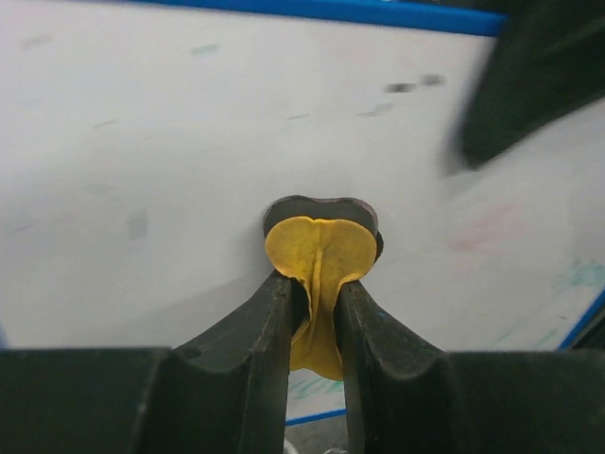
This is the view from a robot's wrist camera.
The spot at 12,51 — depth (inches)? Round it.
It's roughly 4 inches from the lens.
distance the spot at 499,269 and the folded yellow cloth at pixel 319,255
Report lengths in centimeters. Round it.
That's roughly 10 centimeters.
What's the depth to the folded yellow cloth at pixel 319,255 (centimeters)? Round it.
12 centimeters.
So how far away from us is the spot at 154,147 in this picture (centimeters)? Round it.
12 centimeters.
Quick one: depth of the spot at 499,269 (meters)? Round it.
0.18 meters, roughly.
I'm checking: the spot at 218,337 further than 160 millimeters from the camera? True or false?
false
